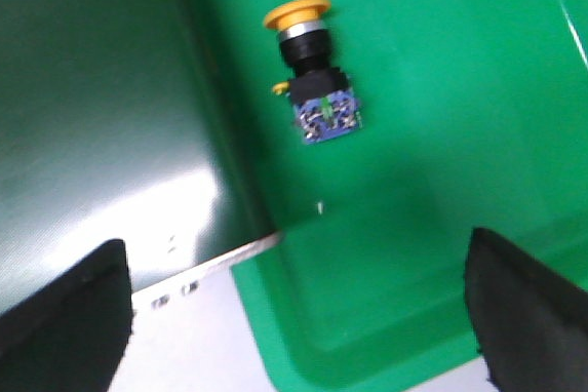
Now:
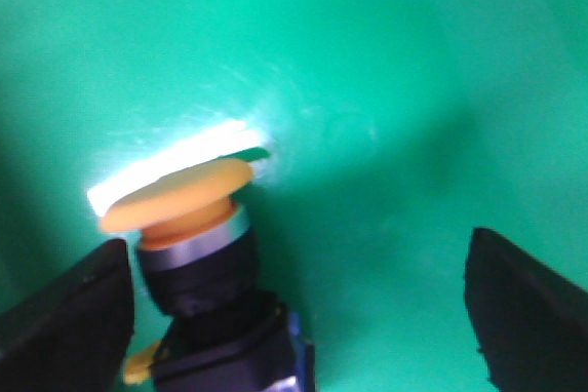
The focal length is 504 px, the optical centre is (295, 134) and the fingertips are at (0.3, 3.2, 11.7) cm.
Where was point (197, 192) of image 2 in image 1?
[303, 1]
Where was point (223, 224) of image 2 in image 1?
[314, 22]
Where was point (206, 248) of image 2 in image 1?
[307, 29]
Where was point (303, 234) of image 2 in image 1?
[351, 51]
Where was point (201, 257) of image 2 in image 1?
[305, 32]
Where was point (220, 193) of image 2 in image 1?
[313, 3]
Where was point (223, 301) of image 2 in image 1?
[315, 55]
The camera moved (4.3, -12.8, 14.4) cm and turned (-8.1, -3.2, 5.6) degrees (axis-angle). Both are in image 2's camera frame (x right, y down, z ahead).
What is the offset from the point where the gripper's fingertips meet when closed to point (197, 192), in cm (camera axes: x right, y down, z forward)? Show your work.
Match in image 1: (303, 1)
Lens distortion: small
Corrected for the turn = (303, 1) rotated by (8.1, 3.2, -5.6) degrees = (315, -81)
Parallax in y = -81 - 192 = -273 px
Pixels from centre = -81 - 134 = -215 px
Depth = (focal length * move down - pixels from centre * move ahead) / parallax = (504 * (-12.8) - (-215) * 14.4) / (-273) = (-6451.2 - (-3096)) / (-273) = -3355.2 / (-273) = 12.3 cm
Right of the camera = (x - centre x) * depth / focal length = (197 - 295) * 12.3 / 504 = -2.4 cm
Down from the camera = (y - centre y) * depth / focal length = (192 - 134) * 12.3 / 504 = 1.4 cm
From the fingertips = (right, down, depth) - fingertips = (-2.4, 1.4, 12.3) - (0.3, 3.2, 11.7) = (-2.7, -1.8, 0.6) cm
Between the fingers? maybe
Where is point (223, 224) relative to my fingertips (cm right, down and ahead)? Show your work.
Match in image 1: (314, 22)
Lens distortion: small
Corrected for the turn = (314, 22) rotated by (8.1, 3.2, -5.6) degrees = (329, -59)
Parallax in y = -59 - 224 = -283 px
Pixels from centre = -59 - 134 = -193 px
Depth = (focal length * move down - pixels from centre * move ahead) / parallax = (504 * (-12.8) - (-193) * 14.4) / (-283) = (-6451.2 - (-2779.2)) / (-283) = -3672 / (-283) = 13.0 cm
Right of the camera = (x - centre x) * depth / focal length = (223 - 295) * 13.0 / 504 = -1.9 cm
Down from the camera = (y - centre y) * depth / focal length = (224 - 134) * 13.0 / 504 = 2.3 cm
From the fingertips = (right, down, depth) - fingertips = (-1.9, 2.3, 13.0) - (0.3, 3.2, 11.7) = (-2.2, -0.9, 1.3) cm
Between the fingers? no
